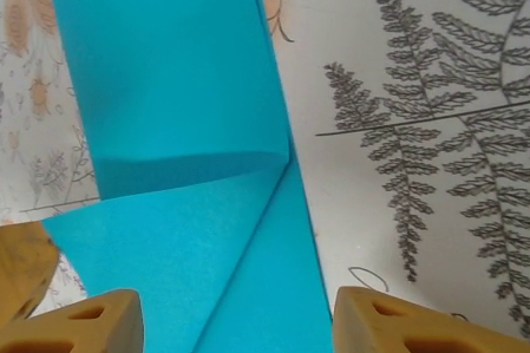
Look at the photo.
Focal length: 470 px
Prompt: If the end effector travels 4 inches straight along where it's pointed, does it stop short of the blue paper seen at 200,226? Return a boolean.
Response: false

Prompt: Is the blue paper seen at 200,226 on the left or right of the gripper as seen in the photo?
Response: left

